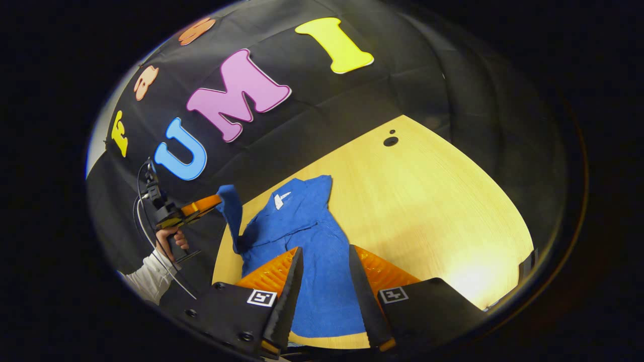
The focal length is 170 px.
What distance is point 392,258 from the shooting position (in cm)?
26.3

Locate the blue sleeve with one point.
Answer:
(230, 211)

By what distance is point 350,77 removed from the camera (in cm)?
43.5

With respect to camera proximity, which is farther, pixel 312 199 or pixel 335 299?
pixel 312 199

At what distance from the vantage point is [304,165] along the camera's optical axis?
725 millimetres

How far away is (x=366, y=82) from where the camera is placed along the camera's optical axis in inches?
17.83

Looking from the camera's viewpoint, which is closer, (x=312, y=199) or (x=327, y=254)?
(x=327, y=254)

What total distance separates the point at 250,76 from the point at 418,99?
661mm

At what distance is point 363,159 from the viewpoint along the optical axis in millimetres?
533

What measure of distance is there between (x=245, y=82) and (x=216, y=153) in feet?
1.243

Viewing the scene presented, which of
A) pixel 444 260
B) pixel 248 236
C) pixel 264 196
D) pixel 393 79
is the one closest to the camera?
pixel 444 260

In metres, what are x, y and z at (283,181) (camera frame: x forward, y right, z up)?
(0.765, -0.192, 0.018)

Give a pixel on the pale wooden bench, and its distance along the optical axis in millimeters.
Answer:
(427, 201), 297 millimeters

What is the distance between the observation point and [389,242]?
0.957 feet

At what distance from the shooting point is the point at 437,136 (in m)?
0.389

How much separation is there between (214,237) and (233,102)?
1010 millimetres

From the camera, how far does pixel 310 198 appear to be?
52.1 centimetres

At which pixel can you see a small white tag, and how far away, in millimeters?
[278, 200], 646 millimeters

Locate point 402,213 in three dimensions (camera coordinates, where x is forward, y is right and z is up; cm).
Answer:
(31.9, 17.4, -7.2)

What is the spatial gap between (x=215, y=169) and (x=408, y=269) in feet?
2.786
